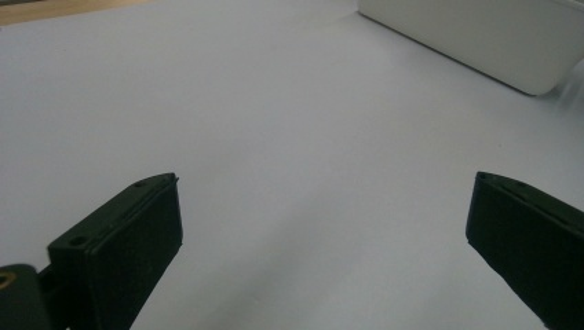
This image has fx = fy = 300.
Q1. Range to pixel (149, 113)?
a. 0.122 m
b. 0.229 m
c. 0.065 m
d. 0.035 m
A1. b

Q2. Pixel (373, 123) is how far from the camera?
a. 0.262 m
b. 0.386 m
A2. a

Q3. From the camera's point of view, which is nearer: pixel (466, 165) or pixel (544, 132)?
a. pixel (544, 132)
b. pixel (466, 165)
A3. b

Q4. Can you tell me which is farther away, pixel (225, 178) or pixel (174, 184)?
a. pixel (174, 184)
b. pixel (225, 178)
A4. b

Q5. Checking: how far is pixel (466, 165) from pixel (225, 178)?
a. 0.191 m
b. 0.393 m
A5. a

